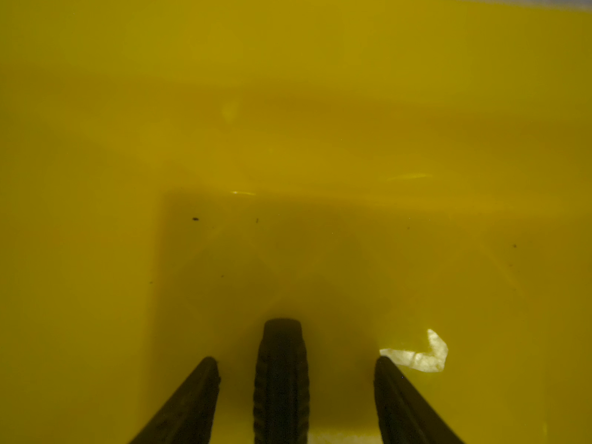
**Which is at a greater distance from the camera, pixel x=373, y=405 or pixel x=283, y=382? Answer in JSON.**
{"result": "pixel x=373, y=405"}

**From where this photo was taken, how far away is pixel x=522, y=284 (centimetres)? Answer in JSON.**
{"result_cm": 9.8}

**Please estimate how far pixel x=522, y=232 lies from pixel x=522, y=284. (Unit: centimetres) Answer in JSON.**
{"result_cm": 2.0}

**Let me check the distance from pixel x=283, y=382 to pixel x=276, y=296. (Unit: centimetres) Answer in JSON.**
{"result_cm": 3.1}

**How far does the camera sit from pixel x=533, y=336 (centimetres)? Answer in JSON.**
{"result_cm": 9.8}

**What's the distance from my viewpoint to pixel x=522, y=232 (centimetres)? Answer in JSON.**
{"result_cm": 9.4}

**For this image, determine the depth of pixel x=557, y=273. (Unit: centimetres) Answer in JSON.**
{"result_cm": 9.1}

**Determine the distance from pixel x=557, y=273 to pixel x=373, y=405. (Unit: centimetres) Answer in JSON.**
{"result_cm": 8.4}

